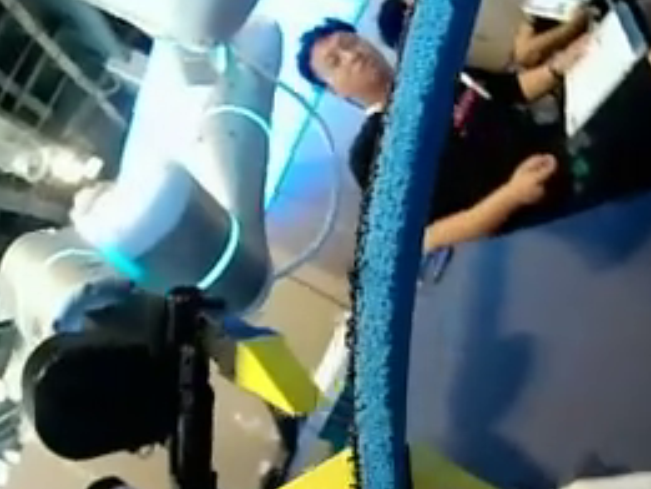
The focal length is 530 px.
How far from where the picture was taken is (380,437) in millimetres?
67

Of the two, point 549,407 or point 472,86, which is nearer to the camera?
point 549,407

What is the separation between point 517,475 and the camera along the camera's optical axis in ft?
1.327

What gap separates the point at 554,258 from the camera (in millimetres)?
537

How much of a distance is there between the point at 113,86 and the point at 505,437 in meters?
6.963

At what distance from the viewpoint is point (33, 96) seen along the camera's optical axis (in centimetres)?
545.8

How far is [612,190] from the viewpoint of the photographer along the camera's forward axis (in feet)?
3.196

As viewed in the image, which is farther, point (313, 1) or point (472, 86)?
point (313, 1)

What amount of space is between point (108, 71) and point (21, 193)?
6.197ft

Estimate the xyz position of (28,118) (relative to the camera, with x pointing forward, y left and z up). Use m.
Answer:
(5.547, 3.633, 1.492)

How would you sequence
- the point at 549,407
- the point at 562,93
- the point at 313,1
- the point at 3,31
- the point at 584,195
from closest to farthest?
the point at 549,407 < the point at 584,195 < the point at 562,93 < the point at 313,1 < the point at 3,31

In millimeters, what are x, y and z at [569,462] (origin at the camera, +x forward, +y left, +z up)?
(346, -182, -168)

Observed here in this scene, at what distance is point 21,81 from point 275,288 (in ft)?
15.814

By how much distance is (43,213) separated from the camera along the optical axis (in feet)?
20.071

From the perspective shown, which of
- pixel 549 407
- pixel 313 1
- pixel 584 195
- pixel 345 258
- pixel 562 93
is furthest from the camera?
pixel 345 258

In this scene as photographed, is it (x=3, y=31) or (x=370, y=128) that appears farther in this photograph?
(x=3, y=31)

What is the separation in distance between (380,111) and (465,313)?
763mm

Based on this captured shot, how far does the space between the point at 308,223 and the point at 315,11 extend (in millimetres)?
933

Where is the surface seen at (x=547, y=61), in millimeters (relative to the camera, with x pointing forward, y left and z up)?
(1613, -746, 633)

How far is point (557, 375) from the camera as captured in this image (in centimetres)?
42.4

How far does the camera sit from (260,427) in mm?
2078

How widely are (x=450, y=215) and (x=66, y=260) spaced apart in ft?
3.345

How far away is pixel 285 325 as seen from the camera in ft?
7.643
